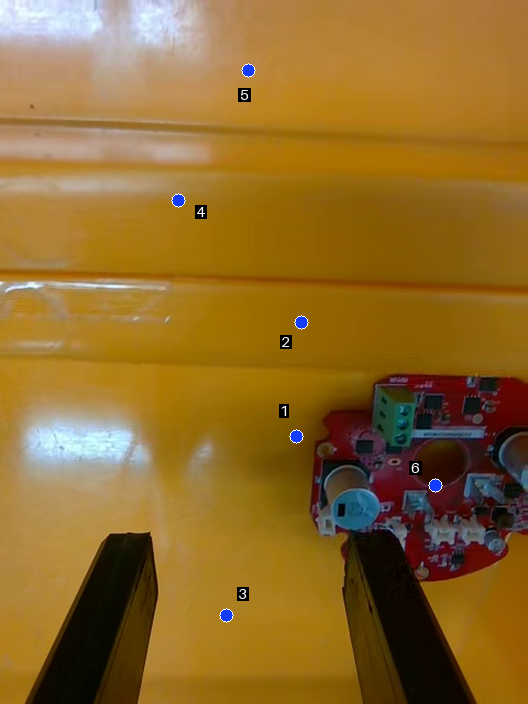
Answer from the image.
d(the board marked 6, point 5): 0.146 m.
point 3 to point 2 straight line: 0.193 m.
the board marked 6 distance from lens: 0.157 m.
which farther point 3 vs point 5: Point 3.
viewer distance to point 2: 0.068 m.
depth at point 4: 0.060 m.
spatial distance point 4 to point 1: 0.115 m.
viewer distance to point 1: 0.158 m.
